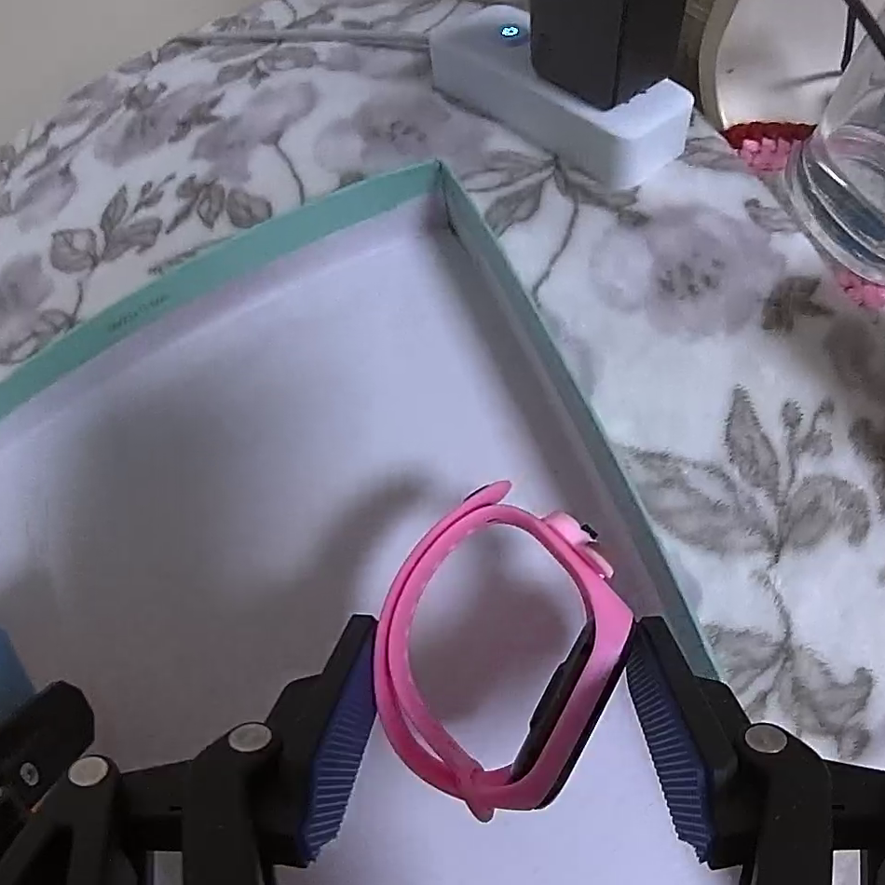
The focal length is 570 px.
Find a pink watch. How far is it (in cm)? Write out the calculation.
Pixel: (584, 681)
Opposite edges: (388, 592), (601, 709)
Apparent span = √((601 − 388)² + (709 − 592)²) = 243 px
Physical span ≈ 4.8 cm
Distance from the camera = focal length × physical span / apparent span = 570 × 4.8 / 243 = 11.3 cm
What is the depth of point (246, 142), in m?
0.216
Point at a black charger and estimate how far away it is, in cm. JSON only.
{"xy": [626, 37], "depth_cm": 13.9}
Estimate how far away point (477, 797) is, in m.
0.100
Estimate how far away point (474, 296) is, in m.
0.179
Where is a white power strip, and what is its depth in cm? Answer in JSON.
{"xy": [481, 54], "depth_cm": 18.9}
